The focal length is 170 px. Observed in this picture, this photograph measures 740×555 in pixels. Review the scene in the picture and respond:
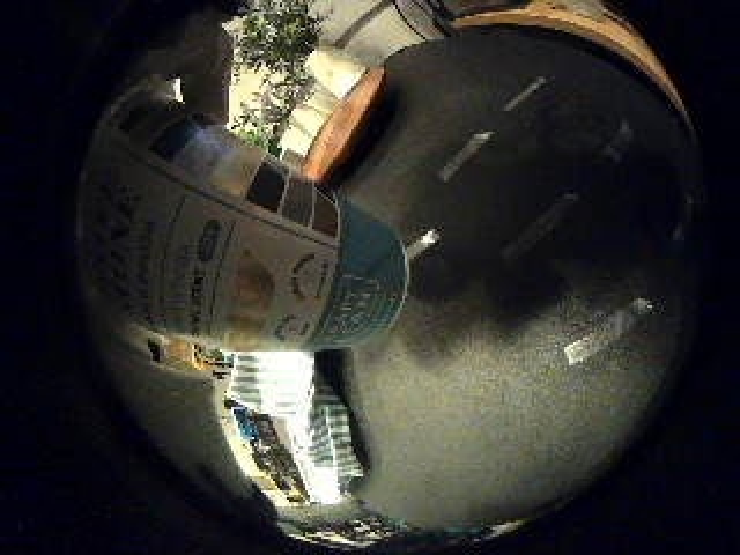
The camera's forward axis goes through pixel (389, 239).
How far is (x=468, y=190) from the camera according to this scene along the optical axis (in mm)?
108

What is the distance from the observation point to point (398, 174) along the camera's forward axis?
164mm

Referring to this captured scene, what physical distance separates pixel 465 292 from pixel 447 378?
2.09 inches

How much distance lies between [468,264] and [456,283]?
13mm

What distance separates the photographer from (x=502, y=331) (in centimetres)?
7.1

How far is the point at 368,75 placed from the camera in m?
0.253

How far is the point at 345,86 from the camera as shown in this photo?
1.033 ft

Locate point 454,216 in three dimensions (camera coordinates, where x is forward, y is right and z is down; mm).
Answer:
(110, 39, -11)

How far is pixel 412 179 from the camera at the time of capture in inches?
5.85

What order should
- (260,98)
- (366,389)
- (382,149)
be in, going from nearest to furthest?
(366,389)
(382,149)
(260,98)

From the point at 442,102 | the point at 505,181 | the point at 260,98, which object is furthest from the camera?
the point at 260,98

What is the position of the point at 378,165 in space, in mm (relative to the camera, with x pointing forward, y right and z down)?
(197, -19, -80)

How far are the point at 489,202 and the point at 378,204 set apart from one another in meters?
0.106

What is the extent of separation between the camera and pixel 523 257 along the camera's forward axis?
0.245ft

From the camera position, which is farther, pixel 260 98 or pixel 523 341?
pixel 260 98

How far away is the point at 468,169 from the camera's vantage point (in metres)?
0.112

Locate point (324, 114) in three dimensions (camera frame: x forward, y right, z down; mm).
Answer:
(379, -180, -308)

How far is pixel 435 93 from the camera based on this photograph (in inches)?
6.41

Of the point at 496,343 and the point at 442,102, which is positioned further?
the point at 442,102

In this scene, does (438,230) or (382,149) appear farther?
(382,149)

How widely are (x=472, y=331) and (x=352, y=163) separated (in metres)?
0.259

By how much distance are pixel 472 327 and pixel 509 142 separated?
0.116 metres

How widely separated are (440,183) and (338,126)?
26.3 centimetres
